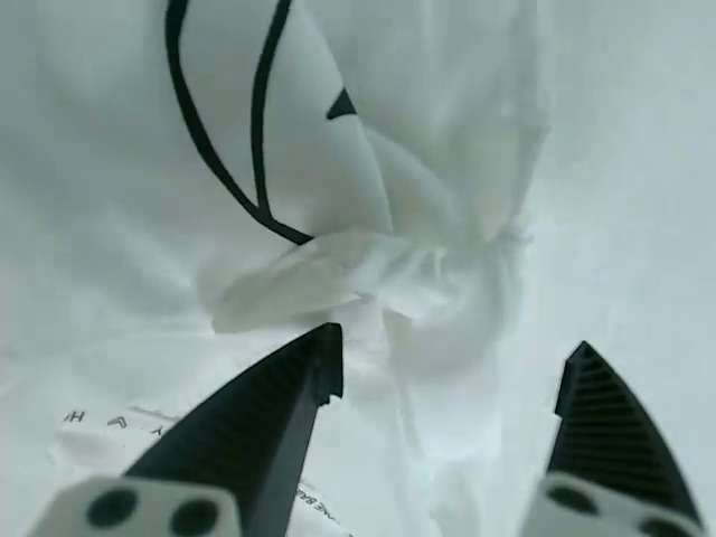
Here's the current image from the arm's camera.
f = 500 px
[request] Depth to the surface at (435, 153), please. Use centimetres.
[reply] It's roughly 14.3 cm from the lens.
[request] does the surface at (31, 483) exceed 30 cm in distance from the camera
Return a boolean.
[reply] false
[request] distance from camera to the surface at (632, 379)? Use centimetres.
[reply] Maybe 19.1 cm.
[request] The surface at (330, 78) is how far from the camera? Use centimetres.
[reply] Close to 12.8 cm.
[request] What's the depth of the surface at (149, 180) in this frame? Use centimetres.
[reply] About 12.9 cm from the camera.
